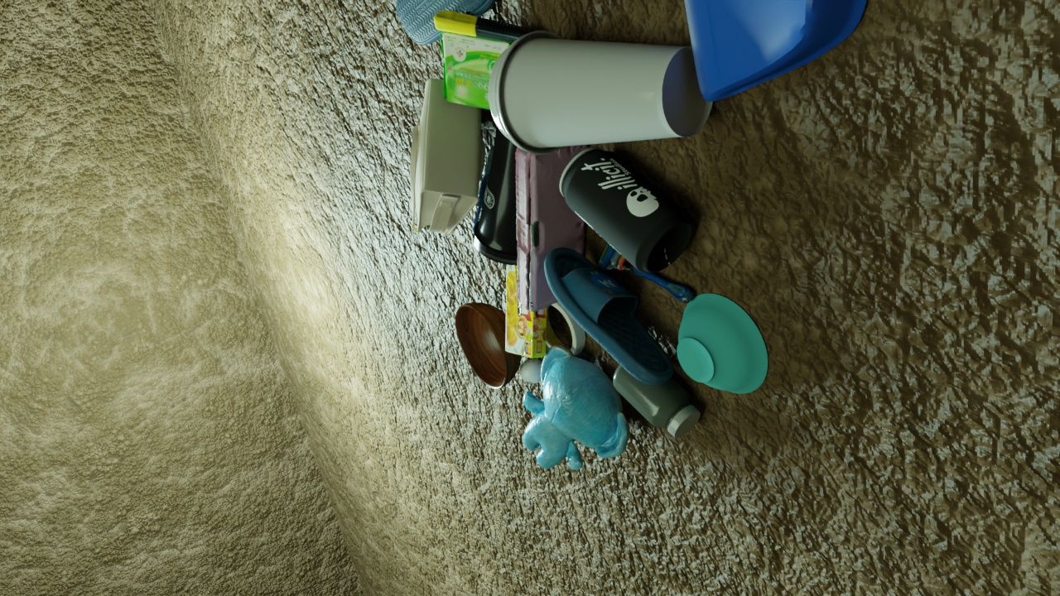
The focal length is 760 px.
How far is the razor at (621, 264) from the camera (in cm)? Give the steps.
Opposite edges: (601, 254), (690, 300)
Actual span across the view ≈ 11.9 cm
Span in pixels = √((690 - 601)² + (300 - 254)²) = 100 px
Depth = focal length · actual span / span in pixels = 760 · 11.9 / 100 = 90.4 cm
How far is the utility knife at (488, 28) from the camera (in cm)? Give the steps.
Opposite edges: (433, 18), (530, 32)
Actual span across the view ≈ 11.7 cm
Span in pixels = √((530 - 433)² + (32 - 18)²) = 98 px
Depth = focal length · actual span / span in pixels = 760 · 11.7 / 98 = 90.7 cm
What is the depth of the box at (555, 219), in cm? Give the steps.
Opposite edges: (549, 152), (552, 304)
Actual span across the view ≈ 19.2 cm
Span in pixels = √((552 - 549)² + (304 - 152)²) = 152 px
Depth = focal length · actual span / span in pixels = 760 · 19.2 / 152 = 96.0 cm
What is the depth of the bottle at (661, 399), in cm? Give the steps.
Opposite edges: (618, 366), (687, 433)
Actual span across the view ≈ 11.9 cm
Span in pixels = √((687 - 618)² + (433 - 366)²) = 96 px
Depth = focal length · actual span / span in pixels = 760 · 11.9 / 96 = 94.2 cm
